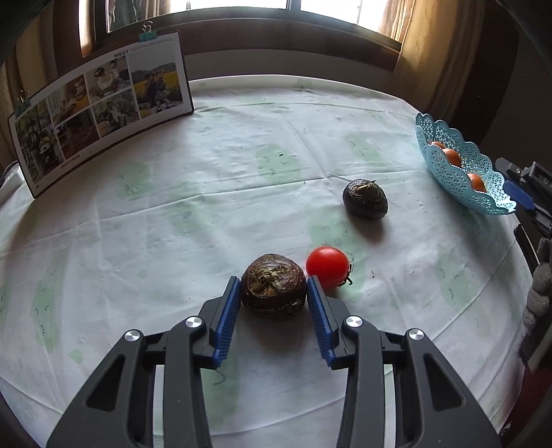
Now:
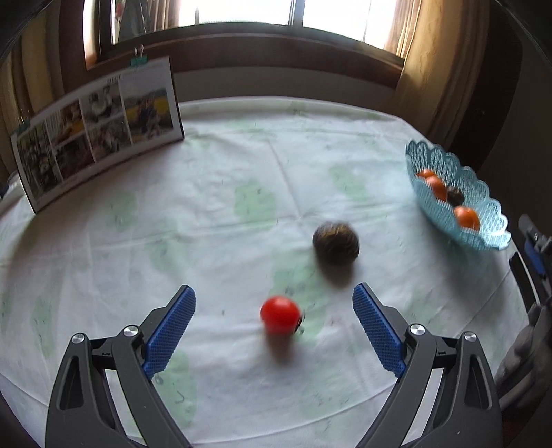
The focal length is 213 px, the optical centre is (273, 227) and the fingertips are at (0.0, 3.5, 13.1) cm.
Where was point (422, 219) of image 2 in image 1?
[435, 185]
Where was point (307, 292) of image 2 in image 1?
[344, 246]
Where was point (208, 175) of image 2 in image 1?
[226, 142]
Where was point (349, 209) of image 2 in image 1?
[369, 172]
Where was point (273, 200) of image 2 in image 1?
[296, 162]
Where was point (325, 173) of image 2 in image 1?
[341, 140]
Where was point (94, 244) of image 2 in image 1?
[103, 216]
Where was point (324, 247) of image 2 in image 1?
[356, 202]
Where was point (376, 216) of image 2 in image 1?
[394, 179]
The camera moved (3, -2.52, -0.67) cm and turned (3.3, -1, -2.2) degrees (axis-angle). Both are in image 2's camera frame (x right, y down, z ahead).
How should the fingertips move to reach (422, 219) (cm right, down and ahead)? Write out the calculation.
Match in image 1: (435, 185)
Lens distortion: too large to triangulate
Estimated depth ≈ 22.8 cm
Right of the camera ≈ 19.4 cm
Down from the camera ≈ -1.1 cm
From the fingertips = (right, down, depth) − fingertips = (19.4, -1.1, 22.8) − (0.0, 3.5, 13.1) = (19.4, -4.6, 9.7) cm
Is that point where the fingertips would close? no
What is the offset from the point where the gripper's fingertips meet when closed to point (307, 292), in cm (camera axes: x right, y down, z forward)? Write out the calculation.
Match in image 1: (344, 246)
Lens distortion: small
Without the rotation = (344, 246) rotated by (-3.3, 1, 2.2) degrees = (348, 261)
Parallax in x = 348 − 307 = 41 px
Pixels from centre = 348 − 273 = 75 px
Depth = (focal length × move right − pixels from centre × move ahead) ÷ parallax = (213 × 3 − 75 × (-0.67)) ÷ 41 = (639 − (-50.25)) ÷ 41 = 689.25 ÷ 41 = 16.8 cm
Right of the camera ≈ 2.8 cm
Down from the camera ≈ 5.3 cm
From the fingertips = (right, down, depth) − fingertips = (2.8, 5.3, 16.8) − (0.0, 3.5, 13.1) = (2.8, 1.8, 3.7) cm
Is that point where the fingertips would close? no
